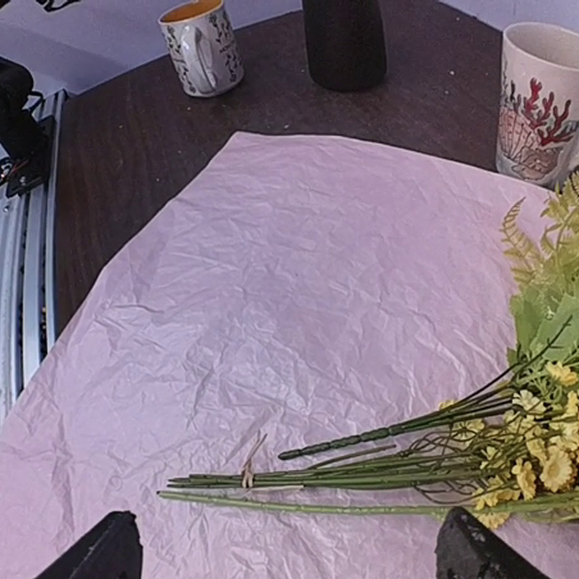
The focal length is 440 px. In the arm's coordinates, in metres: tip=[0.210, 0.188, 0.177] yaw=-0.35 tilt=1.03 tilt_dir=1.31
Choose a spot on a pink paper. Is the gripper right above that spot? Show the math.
Pink paper: at (317, 293)
Going straight down, the gripper lands at: (327, 555)
Error right in the picture: about 0.002 m
Error up in the picture: about 0.184 m
Picture right, in the arm's axes = (cos(yaw), sin(yaw)) = (cos(-0.35), sin(-0.35)) = (0.939, -0.343)
Picture up, in the arm's axes = (-sin(yaw), cos(yaw)) = (0.343, 0.939)
Move = error right * picture right + error up * picture up = 0.002 * (0.939, -0.343) + 0.184 * (0.343, 0.939) = (0.065, 0.172) m
Target = tip + move = (0.210, 0.188) + (0.065, 0.172) = (0.275, 0.360) m
Length of the move = sqrt(0.065^2 + 0.172^2) = 0.184 m
Lined up (within 0.02 m)? 0.184 >= 0.02, so no
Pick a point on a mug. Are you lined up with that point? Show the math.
Mug: at (556, 69)
Going straight down, the gripper lands at: (327, 555)
Error right in the picture: about 0.197 m
Error up in the picture: about 0.262 m
Picture right, in the arm's axes = (cos(yaw), sin(yaw)) = (cos(-0.35), sin(-0.35)) = (0.939, -0.343)
Picture up, in the arm's axes = (-sin(yaw), cos(yaw)) = (0.343, 0.939)
Move = error right * picture right + error up * picture up = 0.197 * (0.939, -0.343) + 0.262 * (0.343, 0.939) = (0.275, 0.178) m
Target = tip + move = (0.210, 0.188) + (0.275, 0.178) = (0.485, 0.366) m
Length of the move = sqrt(0.275^2 + 0.178^2) = 0.328 m
Lined up (within 0.02 m)? 0.328 >= 0.02, so no
